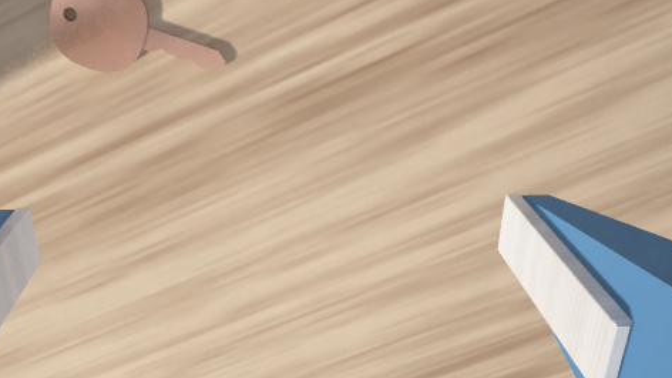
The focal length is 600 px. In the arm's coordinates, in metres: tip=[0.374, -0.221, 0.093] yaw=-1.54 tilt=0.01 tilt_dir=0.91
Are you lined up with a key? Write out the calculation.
Key: pixel (113, 26)
Going straight down, the gripper lands at: (267, 92)
Gap right in the image ≈ -0.044 m
Gap up in the image ≈ 0.021 m
Image right, in the arm's axes = (cos(yaw), sin(yaw)) = (cos(-1.54), sin(-1.54)) = (0.031, -1.000)
Image up, in the arm's axes = (-sin(yaw), cos(yaw)) = (1.000, 0.031)
Move = gap right × image right + gap up × image up = -0.044 × (0.031, -1.000) + 0.021 × (1.000, 0.031) = (0.020, 0.045) m
New position = tip + move = (0.374, -0.221) + (0.020, 0.045) = (0.394, -0.176) m
Length of the move = √(0.020² + 0.045²) = 0.049 m
Lined up (within 0.02 m)? 0.049 ≥ 0.02, so no
